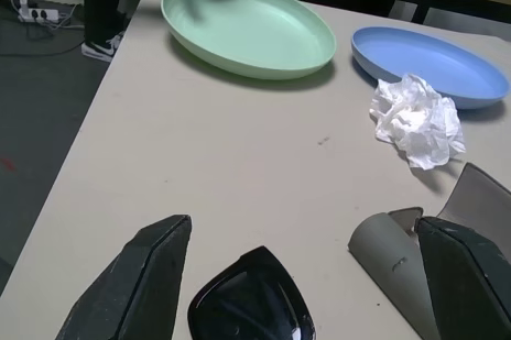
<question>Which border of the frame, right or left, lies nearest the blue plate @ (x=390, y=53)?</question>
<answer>right</answer>
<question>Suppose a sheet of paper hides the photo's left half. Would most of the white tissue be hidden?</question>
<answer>no</answer>
